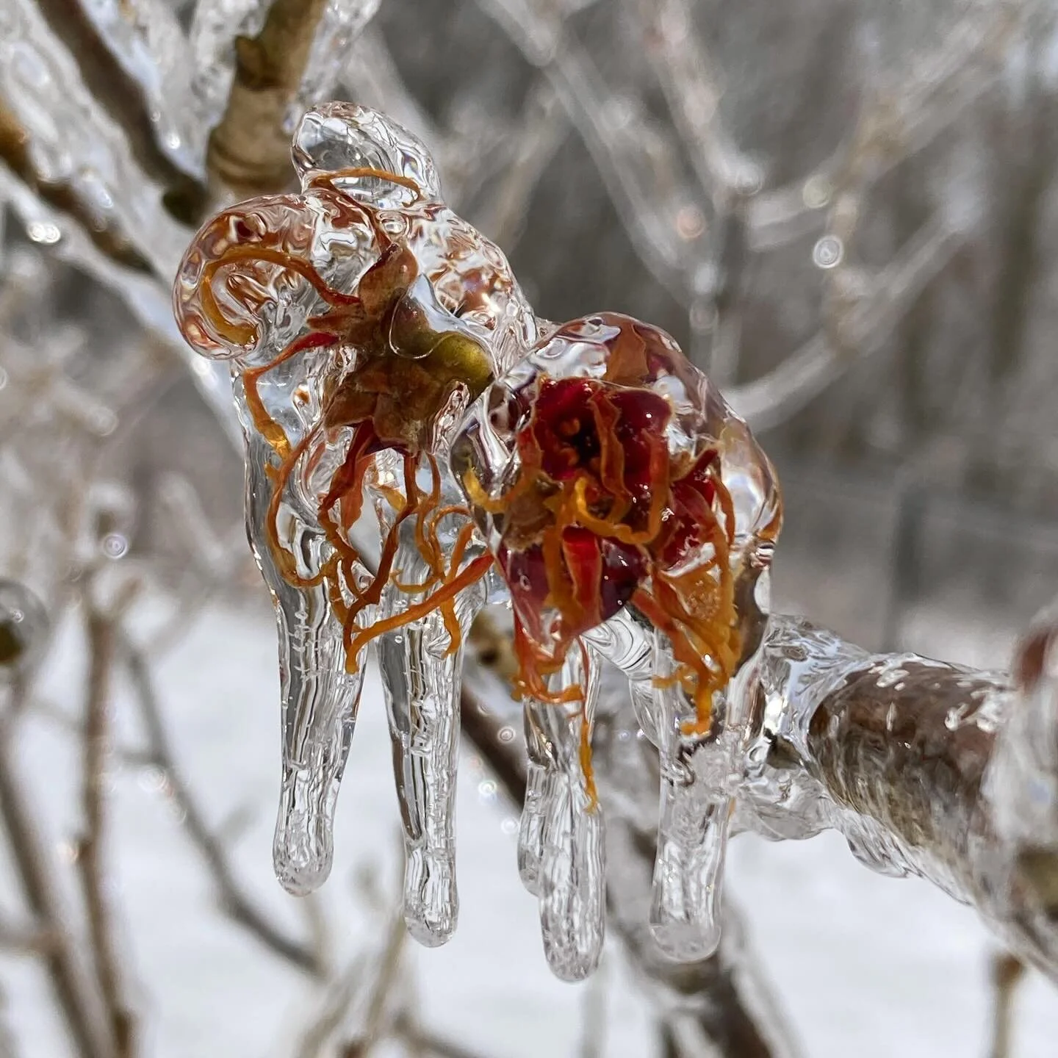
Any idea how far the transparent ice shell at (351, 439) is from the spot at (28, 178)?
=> 5.3 cm.
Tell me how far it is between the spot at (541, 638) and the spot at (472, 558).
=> 0.6 cm.
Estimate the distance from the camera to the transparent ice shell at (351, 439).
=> 7.8 cm.
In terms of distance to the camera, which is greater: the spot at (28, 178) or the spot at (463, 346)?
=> The spot at (28, 178).
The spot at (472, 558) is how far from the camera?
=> 7.8 cm.
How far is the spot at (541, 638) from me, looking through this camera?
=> 7.5 cm.
